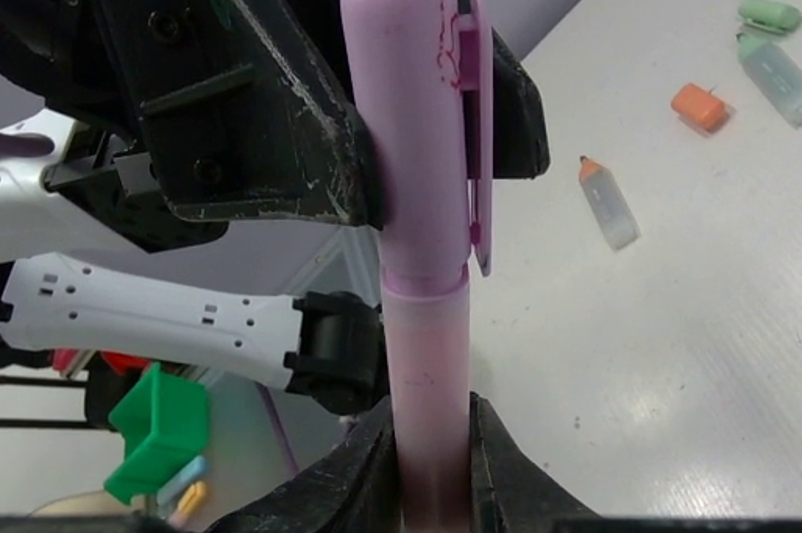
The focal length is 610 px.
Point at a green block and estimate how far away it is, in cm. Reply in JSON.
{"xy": [159, 420], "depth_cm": 78.6}
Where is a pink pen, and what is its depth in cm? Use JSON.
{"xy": [420, 53], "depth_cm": 7.7}
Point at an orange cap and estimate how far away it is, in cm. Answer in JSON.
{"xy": [693, 103], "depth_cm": 47.0}
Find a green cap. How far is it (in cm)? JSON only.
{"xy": [774, 17], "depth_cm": 44.6}
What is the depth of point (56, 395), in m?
1.856
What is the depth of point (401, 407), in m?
0.111
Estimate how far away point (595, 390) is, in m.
0.465
